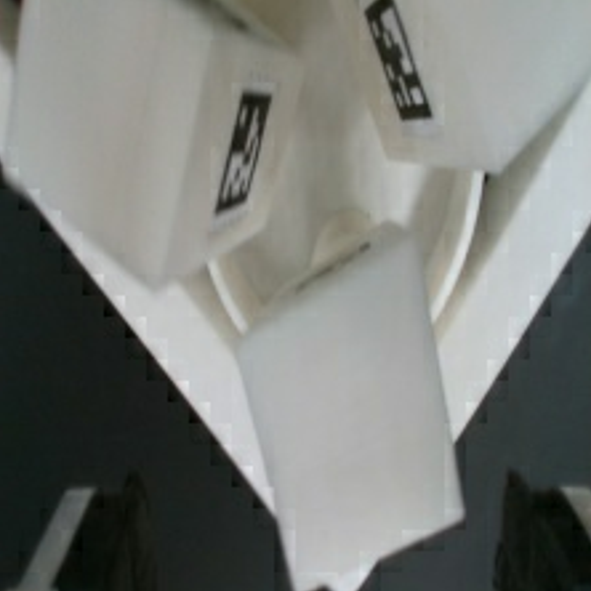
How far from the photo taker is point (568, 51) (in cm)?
7.4

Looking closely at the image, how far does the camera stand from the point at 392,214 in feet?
0.536

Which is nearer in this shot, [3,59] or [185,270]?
[185,270]

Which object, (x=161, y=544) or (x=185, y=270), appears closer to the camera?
(x=185, y=270)

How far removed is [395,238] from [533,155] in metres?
0.093

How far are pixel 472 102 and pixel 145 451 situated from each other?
174 mm

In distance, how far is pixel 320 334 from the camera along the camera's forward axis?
75 mm

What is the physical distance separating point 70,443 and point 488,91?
0.202 m

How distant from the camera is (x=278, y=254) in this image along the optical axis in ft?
0.557

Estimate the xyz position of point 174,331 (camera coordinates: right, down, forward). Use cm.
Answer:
(-4.5, 0.8, 15.7)

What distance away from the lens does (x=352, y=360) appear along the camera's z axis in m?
0.076

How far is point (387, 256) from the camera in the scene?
2.85 inches

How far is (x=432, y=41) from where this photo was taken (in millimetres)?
83

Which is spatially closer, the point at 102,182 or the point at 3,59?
the point at 102,182

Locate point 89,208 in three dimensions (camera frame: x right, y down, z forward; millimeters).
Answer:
(-41, -10, 84)

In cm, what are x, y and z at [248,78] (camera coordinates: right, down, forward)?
(-1.1, -2.9, 9.9)

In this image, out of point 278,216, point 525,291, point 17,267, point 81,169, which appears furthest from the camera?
point 17,267

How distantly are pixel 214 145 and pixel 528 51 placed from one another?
0.204ft

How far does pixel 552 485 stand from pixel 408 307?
154 millimetres

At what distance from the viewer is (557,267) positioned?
0.460ft

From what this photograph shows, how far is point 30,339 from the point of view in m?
0.197

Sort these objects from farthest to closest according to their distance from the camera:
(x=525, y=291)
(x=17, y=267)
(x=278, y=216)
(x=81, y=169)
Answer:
(x=17, y=267) > (x=278, y=216) > (x=525, y=291) > (x=81, y=169)
